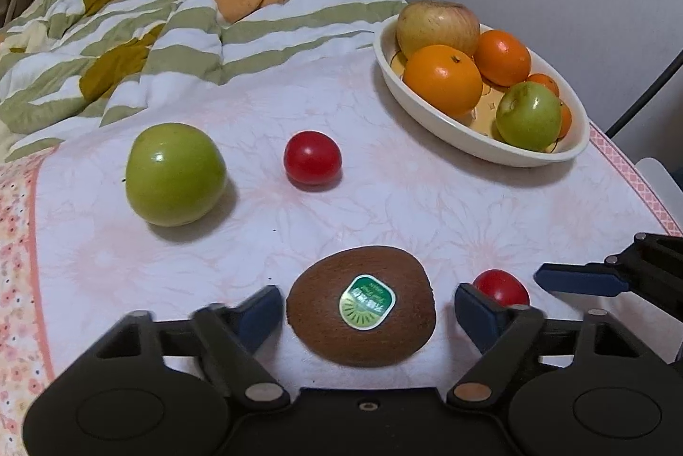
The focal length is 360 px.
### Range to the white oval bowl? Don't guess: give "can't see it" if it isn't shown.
about 217 mm

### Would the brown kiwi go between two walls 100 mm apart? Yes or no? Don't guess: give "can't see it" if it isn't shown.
yes

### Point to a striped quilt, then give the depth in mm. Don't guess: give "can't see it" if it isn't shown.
(180, 22), 515 mm

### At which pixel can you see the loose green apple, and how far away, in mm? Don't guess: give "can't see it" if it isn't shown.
(176, 174), 145 mm

